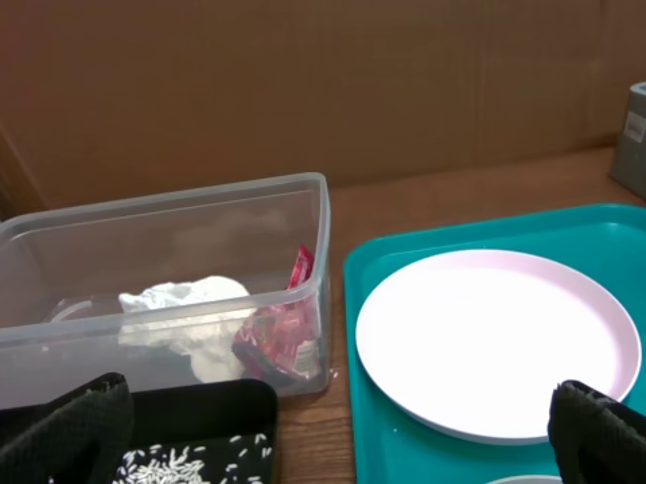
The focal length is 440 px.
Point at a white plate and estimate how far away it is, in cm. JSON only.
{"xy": [490, 323], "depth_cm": 33.1}
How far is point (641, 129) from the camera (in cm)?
46.1
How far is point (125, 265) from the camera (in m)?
0.439
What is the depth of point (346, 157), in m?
0.603
